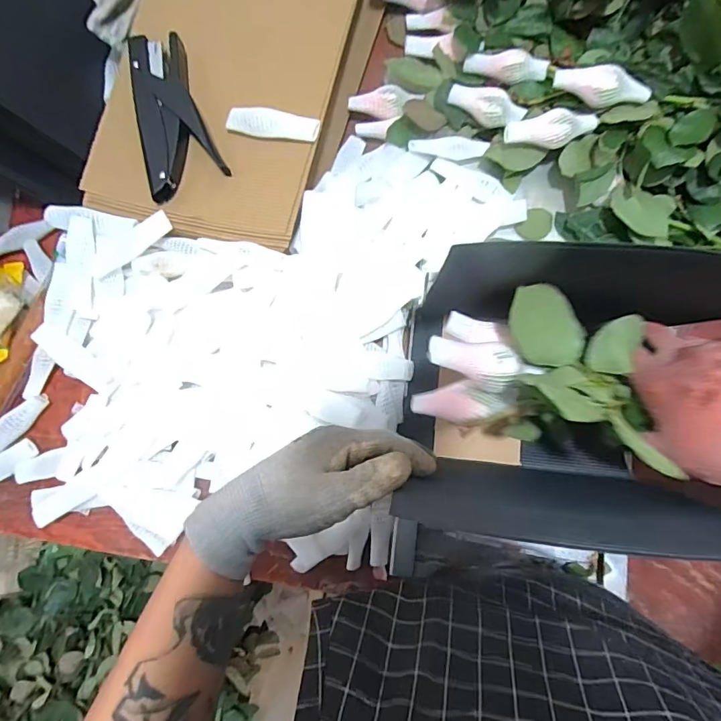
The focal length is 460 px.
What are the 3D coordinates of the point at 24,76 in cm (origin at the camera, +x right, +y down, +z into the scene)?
(-32.1, -27.1, 43.8)

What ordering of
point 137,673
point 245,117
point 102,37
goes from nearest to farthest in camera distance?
point 137,673 → point 245,117 → point 102,37

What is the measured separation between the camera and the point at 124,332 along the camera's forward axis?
1.475 feet

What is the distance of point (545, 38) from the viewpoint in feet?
1.635

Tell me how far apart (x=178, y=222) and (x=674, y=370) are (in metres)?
0.425

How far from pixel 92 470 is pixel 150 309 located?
168mm

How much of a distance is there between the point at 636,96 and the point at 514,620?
1.503ft

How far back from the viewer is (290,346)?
43.3 centimetres

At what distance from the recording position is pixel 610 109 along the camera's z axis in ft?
1.447

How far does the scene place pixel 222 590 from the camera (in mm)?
278

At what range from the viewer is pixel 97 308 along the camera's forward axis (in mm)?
457

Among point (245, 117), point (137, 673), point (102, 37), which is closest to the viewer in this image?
point (137, 673)

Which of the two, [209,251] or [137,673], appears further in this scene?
[209,251]

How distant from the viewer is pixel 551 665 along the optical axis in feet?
0.723

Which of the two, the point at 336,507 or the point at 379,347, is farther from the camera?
the point at 379,347

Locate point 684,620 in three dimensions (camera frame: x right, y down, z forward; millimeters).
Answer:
(310, 249, 439)

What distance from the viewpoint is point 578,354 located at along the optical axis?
30.7 cm

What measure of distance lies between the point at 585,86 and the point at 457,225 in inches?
6.57

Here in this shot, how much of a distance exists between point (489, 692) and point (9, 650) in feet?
3.149

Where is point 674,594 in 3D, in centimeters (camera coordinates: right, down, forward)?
(30.6, 22.8, 44.7)

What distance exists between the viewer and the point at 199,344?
17.42 inches

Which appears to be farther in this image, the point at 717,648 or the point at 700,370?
the point at 717,648

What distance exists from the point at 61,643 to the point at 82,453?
515mm
